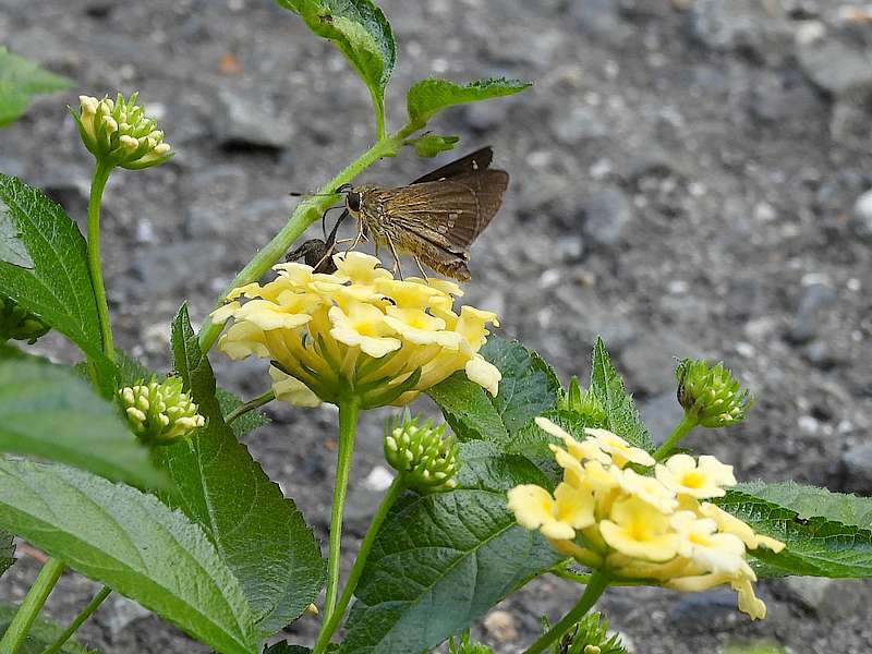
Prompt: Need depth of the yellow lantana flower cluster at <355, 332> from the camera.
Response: 0.204 meters

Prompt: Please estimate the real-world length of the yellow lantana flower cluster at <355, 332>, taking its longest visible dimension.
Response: 0.032 meters

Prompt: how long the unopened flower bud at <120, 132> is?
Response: 0.014 meters

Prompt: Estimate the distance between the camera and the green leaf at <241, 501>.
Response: 0.217 meters

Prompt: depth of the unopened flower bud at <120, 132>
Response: 0.222 meters

